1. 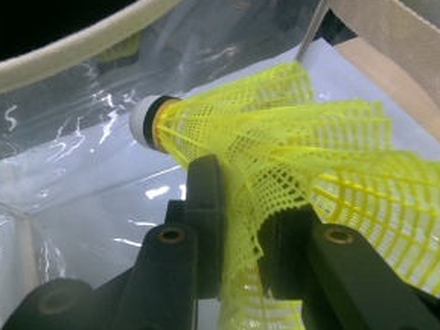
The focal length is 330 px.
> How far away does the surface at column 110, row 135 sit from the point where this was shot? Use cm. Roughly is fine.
approx. 31 centimetres
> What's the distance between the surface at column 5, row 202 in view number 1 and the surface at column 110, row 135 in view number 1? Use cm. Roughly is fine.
approx. 11 centimetres
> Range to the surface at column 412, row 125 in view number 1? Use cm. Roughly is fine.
approx. 35 centimetres
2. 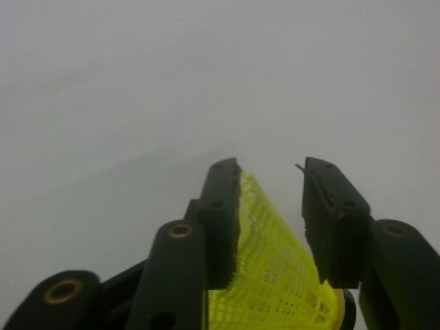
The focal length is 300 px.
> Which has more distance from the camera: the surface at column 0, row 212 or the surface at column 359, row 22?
the surface at column 359, row 22
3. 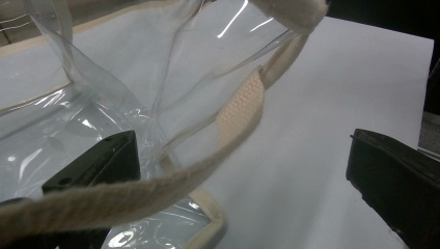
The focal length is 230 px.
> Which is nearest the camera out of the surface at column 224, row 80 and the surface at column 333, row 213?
the surface at column 333, row 213
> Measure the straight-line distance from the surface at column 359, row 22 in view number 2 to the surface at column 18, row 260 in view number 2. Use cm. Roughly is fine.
approx. 25 centimetres
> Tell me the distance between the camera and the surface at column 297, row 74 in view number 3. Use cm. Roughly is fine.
approx. 32 centimetres
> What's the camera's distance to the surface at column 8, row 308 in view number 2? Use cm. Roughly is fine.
approx. 12 centimetres
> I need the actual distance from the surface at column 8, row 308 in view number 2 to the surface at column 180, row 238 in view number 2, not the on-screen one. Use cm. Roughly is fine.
approx. 9 centimetres
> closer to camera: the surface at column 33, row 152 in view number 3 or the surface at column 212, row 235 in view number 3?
the surface at column 212, row 235 in view number 3
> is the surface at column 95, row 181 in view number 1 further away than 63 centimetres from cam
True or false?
false
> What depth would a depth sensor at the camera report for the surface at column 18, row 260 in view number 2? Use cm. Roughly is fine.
approx. 13 centimetres
